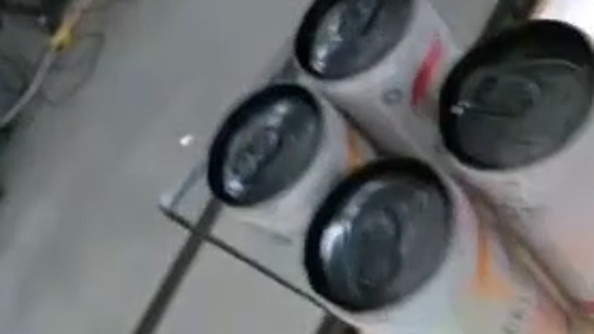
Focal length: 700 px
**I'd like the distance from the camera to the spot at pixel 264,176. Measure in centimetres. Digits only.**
26.0

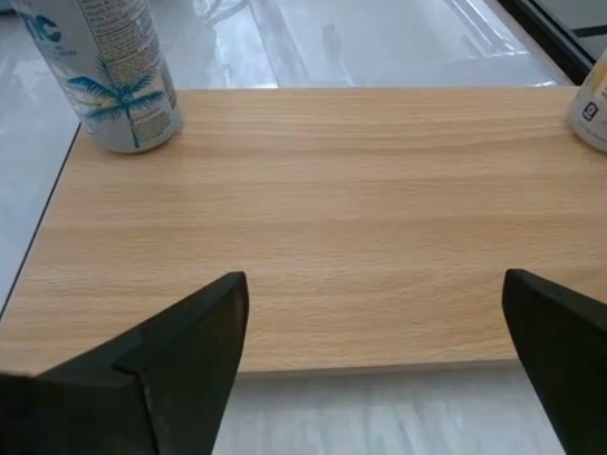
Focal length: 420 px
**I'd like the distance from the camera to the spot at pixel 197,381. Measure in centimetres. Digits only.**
7.7

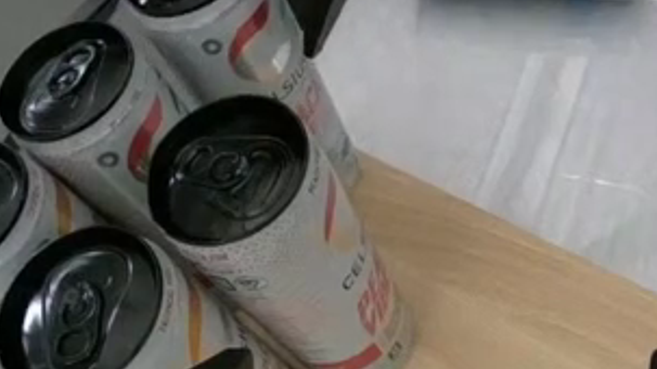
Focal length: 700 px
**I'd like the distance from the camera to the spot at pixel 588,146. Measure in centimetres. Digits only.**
41.0

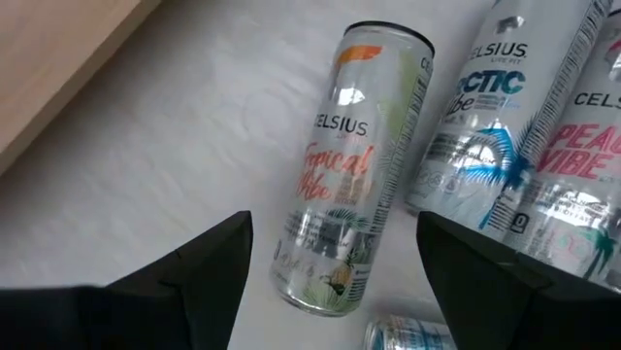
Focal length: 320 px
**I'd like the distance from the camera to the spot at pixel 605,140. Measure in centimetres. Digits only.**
16.6

